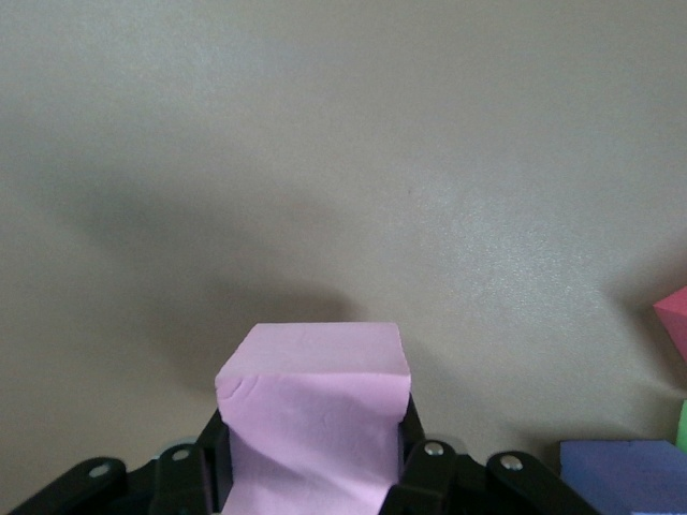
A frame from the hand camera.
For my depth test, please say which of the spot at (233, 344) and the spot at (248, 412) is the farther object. The spot at (233, 344) is more distant.
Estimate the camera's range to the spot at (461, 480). I'd say 10.7 cm.
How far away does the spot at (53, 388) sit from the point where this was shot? 22.8 cm, roughly.
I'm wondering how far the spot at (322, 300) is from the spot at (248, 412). Roughly 10.4 cm.
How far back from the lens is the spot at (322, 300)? It's about 22.4 cm away.
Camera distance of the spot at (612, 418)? Depth: 22.9 cm.
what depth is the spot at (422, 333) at Approximately 22.6 cm.
